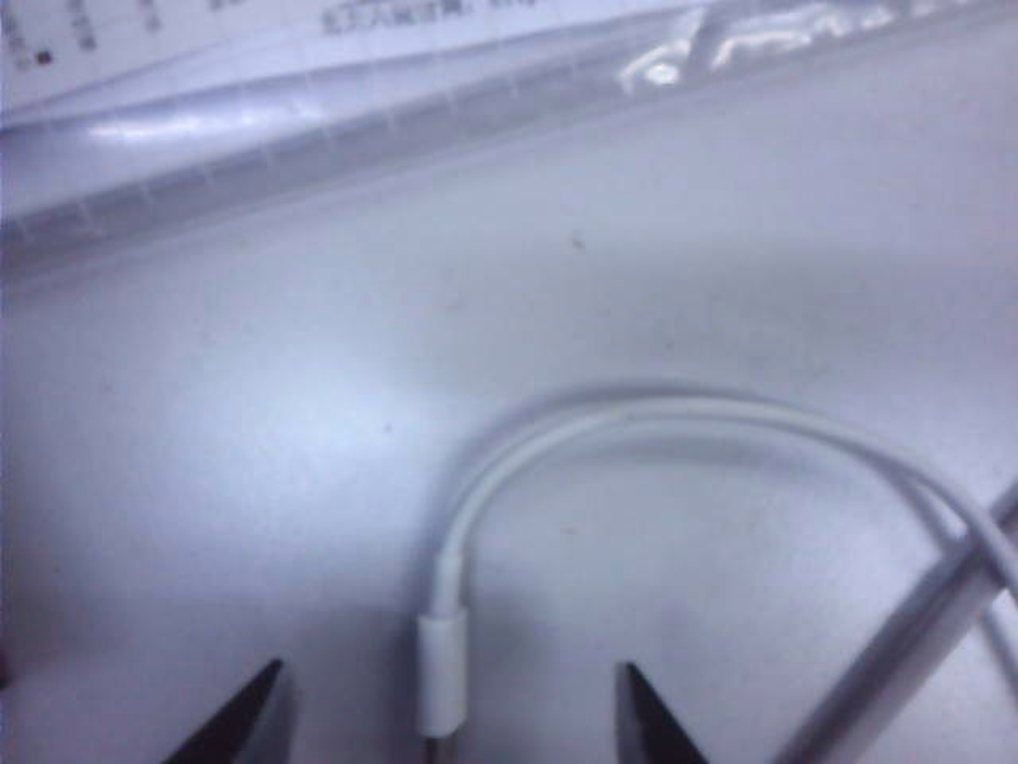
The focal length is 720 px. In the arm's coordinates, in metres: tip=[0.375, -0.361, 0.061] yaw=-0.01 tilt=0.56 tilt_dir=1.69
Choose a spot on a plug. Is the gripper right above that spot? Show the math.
Plug: pixel (441, 677)
Going straight down, the gripper lands at: (479, 617)
Offset right in the image ≈ -0.006 m
Offset up in the image ≈ -0.009 m
Image right, in the arm's axes = (cos(yaw), sin(yaw)) = (cos(-0.01), sin(-0.01)) = (1.000, -0.010)
Image up, in the arm's axes = (-sin(yaw), cos(yaw)) = (0.010, 1.000)
Move = offset right · image right + offset up · image up = -0.006 · (1.000, -0.010) + (-0.009) · (0.010, 1.000) = (-0.006, -0.009) m
Goal = tip + move = (0.375, -0.361) + (-0.006, -0.009) = (0.369, -0.370) m
Length of the move = √((-0.006)² + (-0.009)²) = 0.011 m
Lined up (within 0.02 m)? 0.011 < 0.02, so yes
